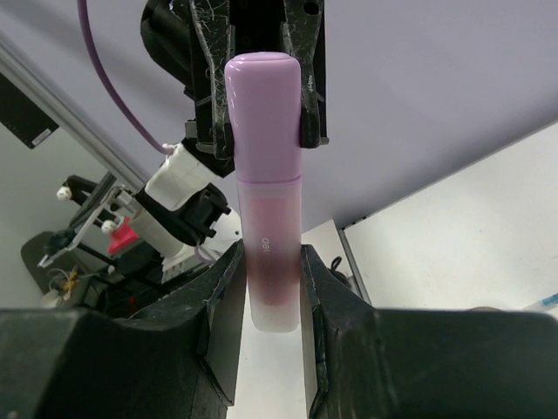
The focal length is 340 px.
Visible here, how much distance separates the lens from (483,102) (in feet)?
2.424

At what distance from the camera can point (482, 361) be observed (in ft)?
0.102

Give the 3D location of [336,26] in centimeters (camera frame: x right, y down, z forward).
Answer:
(9.0, -33.0, 62.2)

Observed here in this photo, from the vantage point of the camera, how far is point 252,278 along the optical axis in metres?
0.149

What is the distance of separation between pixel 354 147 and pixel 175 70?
538 millimetres

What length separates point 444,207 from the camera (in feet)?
2.414

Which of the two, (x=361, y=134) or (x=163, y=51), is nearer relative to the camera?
(x=163, y=51)

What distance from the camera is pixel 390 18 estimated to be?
24.59 inches

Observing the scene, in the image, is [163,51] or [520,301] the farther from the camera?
[520,301]

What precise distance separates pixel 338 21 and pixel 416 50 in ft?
0.548

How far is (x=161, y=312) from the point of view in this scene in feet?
0.247

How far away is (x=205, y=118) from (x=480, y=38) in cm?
70.0

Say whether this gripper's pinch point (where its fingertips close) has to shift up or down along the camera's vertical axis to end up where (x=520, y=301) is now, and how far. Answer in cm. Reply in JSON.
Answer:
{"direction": "down", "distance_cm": 13.0}

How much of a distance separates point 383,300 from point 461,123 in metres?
0.433

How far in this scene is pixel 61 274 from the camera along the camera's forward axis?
7.819ft

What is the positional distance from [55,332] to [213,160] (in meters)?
0.332

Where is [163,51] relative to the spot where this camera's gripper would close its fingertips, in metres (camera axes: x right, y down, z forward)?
(-0.095, -0.146, 0.128)

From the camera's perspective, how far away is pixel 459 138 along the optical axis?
78.2 cm

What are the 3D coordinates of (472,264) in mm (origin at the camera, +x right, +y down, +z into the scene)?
(336, 105, 613)

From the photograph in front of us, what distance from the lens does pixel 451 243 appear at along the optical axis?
0.666m

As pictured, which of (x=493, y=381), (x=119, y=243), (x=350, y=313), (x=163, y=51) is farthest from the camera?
(x=119, y=243)

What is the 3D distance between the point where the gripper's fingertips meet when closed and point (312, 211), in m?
0.712

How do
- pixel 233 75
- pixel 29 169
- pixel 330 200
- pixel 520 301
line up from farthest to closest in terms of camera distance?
pixel 29 169
pixel 330 200
pixel 520 301
pixel 233 75

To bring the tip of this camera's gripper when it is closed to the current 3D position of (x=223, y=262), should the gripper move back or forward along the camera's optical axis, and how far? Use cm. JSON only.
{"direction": "back", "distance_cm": 3.2}

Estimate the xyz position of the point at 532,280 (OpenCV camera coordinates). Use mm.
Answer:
(394, 118, 543)

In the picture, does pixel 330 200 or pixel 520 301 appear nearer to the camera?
pixel 520 301

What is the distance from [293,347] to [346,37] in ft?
2.001
